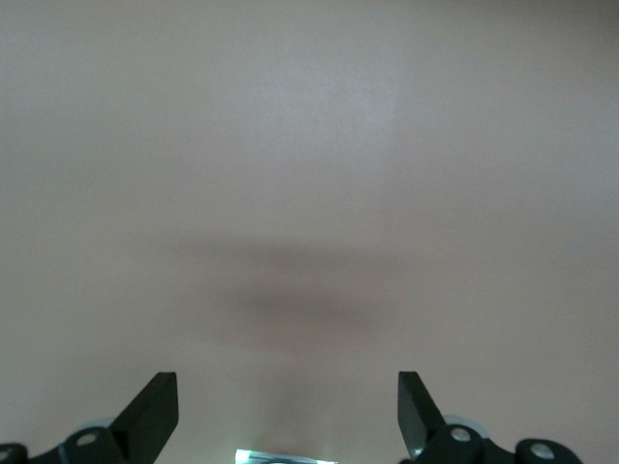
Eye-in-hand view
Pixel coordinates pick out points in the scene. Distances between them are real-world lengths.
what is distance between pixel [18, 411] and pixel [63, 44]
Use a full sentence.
In the real scene, pixel [18, 411] and pixel [63, 44] are separated by 64.8 cm, point to point.

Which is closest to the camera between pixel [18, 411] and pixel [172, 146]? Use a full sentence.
Between pixel [18, 411] and pixel [172, 146], the lens is nearest to pixel [172, 146].

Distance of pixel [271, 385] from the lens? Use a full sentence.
The distance between the camera and pixel [271, 385] comes out to 67.6 cm.

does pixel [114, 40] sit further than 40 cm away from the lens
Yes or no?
yes

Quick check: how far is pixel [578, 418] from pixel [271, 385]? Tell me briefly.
Going straight from pixel [578, 418] to pixel [271, 385] covers 57.0 cm.

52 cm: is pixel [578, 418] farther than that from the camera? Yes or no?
yes

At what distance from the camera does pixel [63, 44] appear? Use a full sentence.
The distance between the camera and pixel [63, 44] comes out to 56.7 cm.

